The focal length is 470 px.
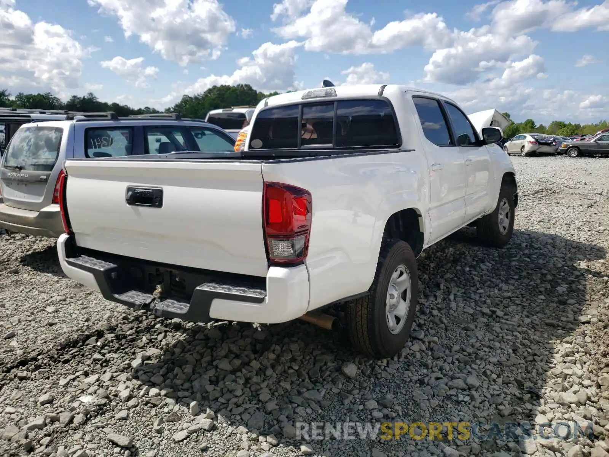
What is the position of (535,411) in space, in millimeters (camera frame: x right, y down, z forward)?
(1413, 1119, 2906)

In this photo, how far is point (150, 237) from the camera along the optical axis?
3010mm

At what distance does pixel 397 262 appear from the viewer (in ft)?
11.0

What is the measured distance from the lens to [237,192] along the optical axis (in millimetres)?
2590

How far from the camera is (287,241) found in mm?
2516

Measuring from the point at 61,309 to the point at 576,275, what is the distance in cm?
530

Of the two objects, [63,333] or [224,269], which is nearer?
[224,269]

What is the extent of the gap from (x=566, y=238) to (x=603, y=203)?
3275 mm

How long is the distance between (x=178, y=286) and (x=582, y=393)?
8.80ft

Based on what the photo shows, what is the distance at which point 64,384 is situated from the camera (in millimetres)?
3246

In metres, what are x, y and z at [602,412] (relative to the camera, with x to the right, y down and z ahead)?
(1.83, 1.13, 2.93)

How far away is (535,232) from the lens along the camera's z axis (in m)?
7.04

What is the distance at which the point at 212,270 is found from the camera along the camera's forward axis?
9.30 ft

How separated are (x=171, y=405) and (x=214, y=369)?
0.45 m

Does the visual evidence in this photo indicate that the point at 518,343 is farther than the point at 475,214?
No

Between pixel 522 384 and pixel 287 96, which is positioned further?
pixel 287 96

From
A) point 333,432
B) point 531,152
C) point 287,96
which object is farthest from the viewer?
point 531,152

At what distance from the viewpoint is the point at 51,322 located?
421 cm

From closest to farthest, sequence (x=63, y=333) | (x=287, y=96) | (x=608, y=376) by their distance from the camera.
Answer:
(x=608, y=376) → (x=63, y=333) → (x=287, y=96)

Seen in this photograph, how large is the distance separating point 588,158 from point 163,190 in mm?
27221

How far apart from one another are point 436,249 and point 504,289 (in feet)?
4.45

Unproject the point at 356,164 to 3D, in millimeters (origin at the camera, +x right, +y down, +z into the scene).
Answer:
(330, -402, 2994)

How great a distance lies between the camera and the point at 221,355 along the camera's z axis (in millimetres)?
3557
